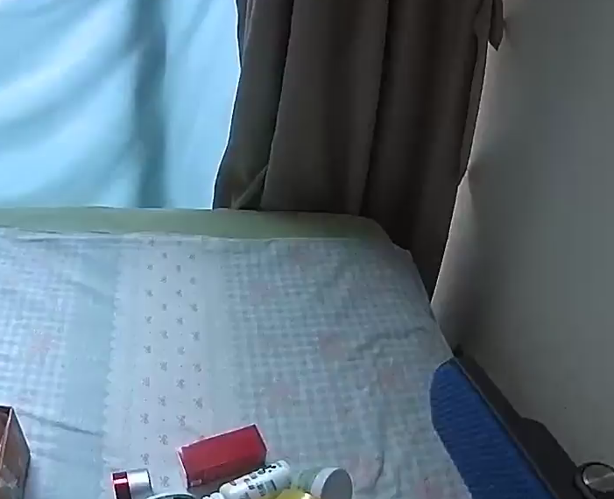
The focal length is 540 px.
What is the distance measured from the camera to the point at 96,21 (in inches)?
37.68

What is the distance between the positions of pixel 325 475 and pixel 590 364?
42.1 cm

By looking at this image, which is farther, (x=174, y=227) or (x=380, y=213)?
(x=380, y=213)

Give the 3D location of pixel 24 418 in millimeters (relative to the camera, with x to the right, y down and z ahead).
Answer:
(-355, 228, 603)

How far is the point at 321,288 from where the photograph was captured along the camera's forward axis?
2.902 feet

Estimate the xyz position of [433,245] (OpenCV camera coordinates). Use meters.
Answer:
(0.265, -0.006, 1.103)

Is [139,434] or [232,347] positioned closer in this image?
[139,434]

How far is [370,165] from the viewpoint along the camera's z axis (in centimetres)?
106.7

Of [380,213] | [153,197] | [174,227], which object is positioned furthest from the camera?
[153,197]

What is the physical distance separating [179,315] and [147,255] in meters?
0.152

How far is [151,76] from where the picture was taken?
1.055m

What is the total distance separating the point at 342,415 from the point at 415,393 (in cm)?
11.5

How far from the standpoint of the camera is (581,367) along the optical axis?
0.712 m

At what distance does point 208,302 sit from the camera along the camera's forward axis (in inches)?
32.48

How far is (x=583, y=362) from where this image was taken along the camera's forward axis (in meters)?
0.706

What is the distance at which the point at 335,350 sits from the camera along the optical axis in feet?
2.566

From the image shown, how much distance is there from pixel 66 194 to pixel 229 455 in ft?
2.756

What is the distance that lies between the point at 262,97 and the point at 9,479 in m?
0.724

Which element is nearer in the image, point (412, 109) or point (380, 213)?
point (412, 109)

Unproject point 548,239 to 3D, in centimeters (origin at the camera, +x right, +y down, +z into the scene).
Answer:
(38.9, -1.0, 79.7)

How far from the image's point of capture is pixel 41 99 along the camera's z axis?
1026mm

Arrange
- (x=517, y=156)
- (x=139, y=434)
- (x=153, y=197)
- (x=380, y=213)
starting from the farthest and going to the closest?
(x=153, y=197) → (x=380, y=213) → (x=517, y=156) → (x=139, y=434)

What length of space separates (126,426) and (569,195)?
700mm
